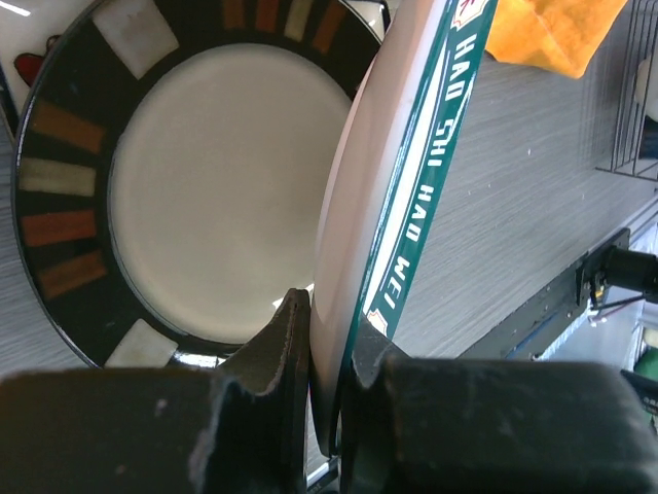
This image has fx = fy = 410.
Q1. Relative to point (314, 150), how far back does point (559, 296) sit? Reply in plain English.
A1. 13.3 inches behind.

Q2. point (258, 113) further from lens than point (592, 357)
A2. no

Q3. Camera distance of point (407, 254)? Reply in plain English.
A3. I'd say 9.3 inches.

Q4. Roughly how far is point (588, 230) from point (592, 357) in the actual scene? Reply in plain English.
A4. Looks like 11.4 inches.

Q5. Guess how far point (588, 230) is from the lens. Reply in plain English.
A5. I'd estimate 23.4 inches.

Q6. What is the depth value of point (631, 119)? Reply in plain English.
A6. The camera is 23.8 inches from point (631, 119).

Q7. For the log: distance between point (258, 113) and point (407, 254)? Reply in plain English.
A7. I get 4.5 inches.

